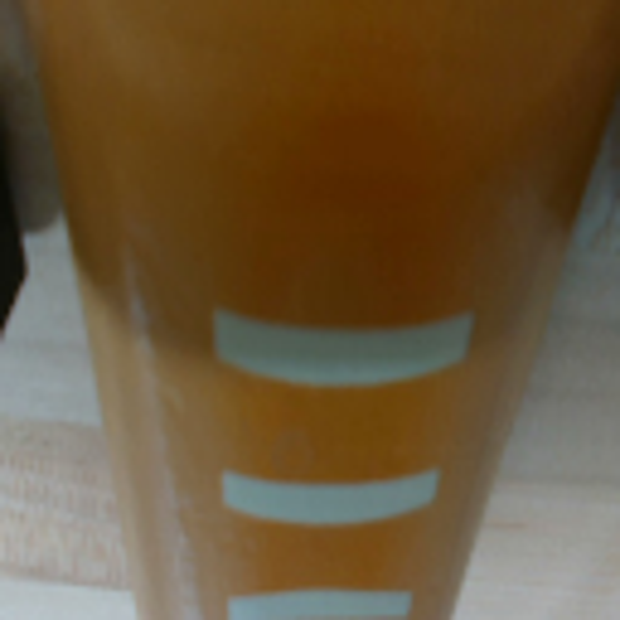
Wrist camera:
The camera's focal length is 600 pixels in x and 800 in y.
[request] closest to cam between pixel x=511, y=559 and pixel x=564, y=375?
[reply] Pixel x=564, y=375, I think.
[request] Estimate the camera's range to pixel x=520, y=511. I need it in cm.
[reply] 12.2 centimetres.
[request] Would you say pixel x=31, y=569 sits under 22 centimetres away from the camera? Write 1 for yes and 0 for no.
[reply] 1
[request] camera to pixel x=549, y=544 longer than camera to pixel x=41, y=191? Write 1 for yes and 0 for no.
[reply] 1
